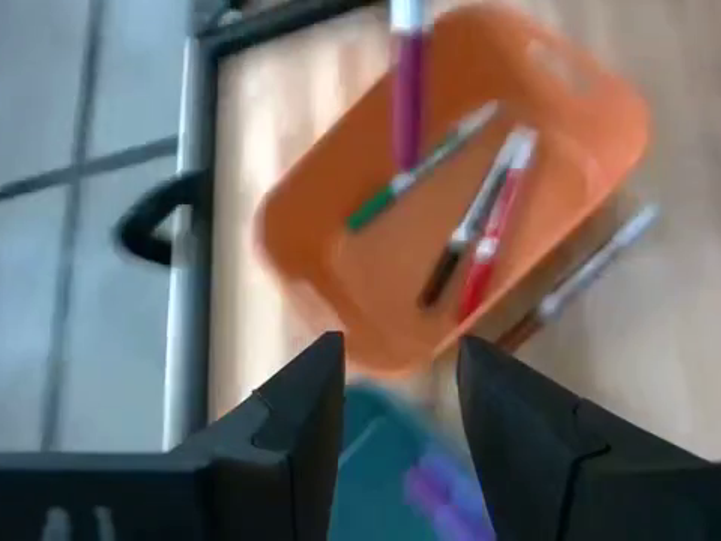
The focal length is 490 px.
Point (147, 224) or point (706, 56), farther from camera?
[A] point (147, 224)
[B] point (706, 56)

A

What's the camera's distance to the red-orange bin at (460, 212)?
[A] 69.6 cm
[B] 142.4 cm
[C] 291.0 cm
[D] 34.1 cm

D

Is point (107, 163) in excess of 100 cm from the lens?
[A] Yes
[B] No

A

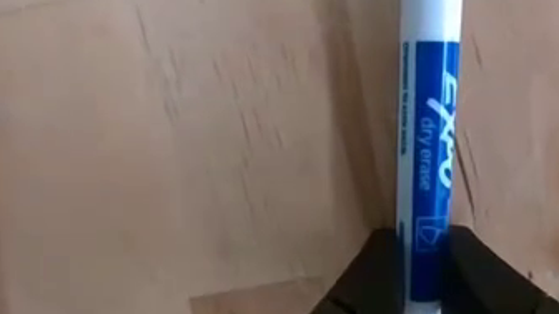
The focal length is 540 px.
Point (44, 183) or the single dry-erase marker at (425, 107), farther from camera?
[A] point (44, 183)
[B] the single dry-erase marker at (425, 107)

A

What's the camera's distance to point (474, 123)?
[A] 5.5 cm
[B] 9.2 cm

B

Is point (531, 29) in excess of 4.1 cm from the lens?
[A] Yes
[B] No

A

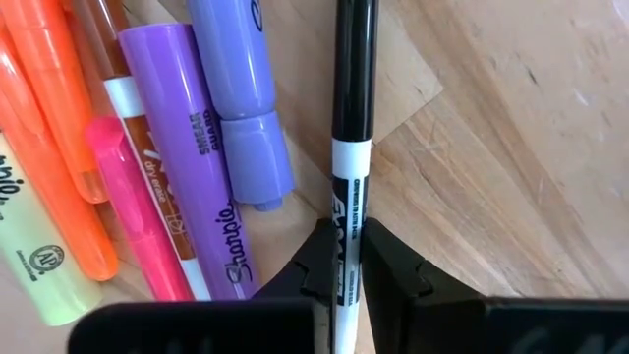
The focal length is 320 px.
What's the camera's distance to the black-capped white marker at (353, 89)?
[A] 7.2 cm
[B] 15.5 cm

A

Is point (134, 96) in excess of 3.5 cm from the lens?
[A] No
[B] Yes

B

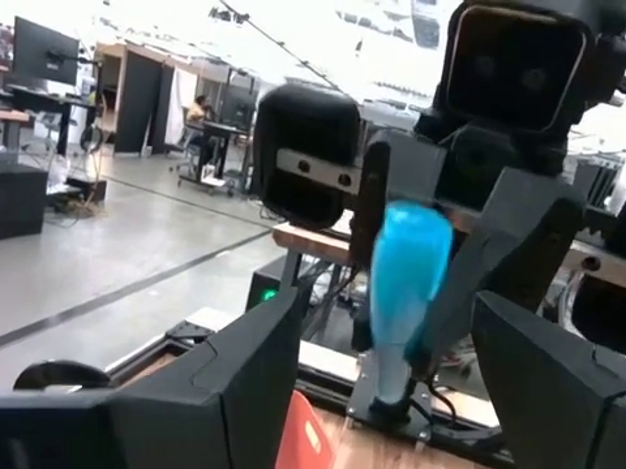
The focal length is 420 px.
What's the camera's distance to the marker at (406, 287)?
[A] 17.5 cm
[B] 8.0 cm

B

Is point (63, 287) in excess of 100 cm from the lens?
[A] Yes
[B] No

A

